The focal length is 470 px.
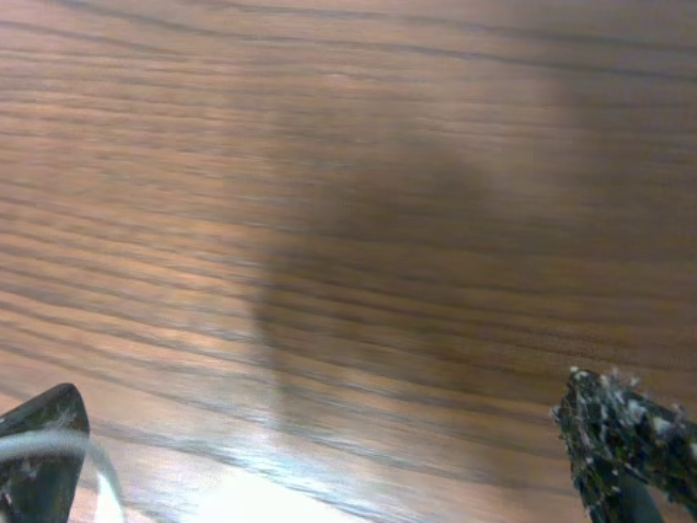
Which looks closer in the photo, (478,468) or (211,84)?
(478,468)

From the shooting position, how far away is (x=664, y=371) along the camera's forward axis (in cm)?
14.3

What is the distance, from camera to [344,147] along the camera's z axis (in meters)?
0.165

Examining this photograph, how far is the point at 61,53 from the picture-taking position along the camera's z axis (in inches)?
7.21

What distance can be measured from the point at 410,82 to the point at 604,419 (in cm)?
12.5

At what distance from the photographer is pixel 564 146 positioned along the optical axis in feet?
0.518

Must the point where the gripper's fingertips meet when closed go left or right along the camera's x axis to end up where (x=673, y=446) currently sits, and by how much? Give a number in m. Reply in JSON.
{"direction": "right", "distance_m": 0.053}

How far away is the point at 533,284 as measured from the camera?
0.151 meters

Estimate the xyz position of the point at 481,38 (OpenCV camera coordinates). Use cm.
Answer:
(4.6, -7.8, 16.8)

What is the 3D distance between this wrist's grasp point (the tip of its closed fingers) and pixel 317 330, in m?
0.060

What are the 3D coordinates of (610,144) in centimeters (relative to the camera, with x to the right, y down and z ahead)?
(8.3, -3.7, 15.7)

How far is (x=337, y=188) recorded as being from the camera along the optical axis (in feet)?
0.532

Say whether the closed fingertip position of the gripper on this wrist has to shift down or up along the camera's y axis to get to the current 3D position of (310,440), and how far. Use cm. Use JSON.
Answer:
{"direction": "down", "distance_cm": 2.2}

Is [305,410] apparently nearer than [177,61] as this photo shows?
Yes

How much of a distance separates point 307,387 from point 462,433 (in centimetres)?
4.9

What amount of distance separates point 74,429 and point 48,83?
0.512 feet

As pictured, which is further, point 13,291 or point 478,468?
point 13,291

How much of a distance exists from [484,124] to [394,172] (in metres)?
0.034

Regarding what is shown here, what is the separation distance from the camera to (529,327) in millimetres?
148

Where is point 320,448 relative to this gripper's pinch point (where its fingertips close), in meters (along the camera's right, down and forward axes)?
(-0.001, 0.024, 0.052)

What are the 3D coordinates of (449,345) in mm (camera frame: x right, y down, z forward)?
(31, 26, 149)

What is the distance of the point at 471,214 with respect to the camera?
0.156 metres

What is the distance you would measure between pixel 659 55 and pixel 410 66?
8.0 centimetres

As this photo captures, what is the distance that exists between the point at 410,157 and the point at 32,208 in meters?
0.143

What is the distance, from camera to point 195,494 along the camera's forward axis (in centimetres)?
14.7
